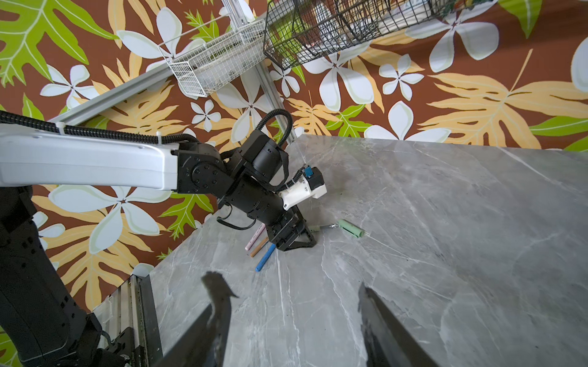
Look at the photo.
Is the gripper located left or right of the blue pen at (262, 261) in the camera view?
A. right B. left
A
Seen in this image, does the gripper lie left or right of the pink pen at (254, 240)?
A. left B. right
B
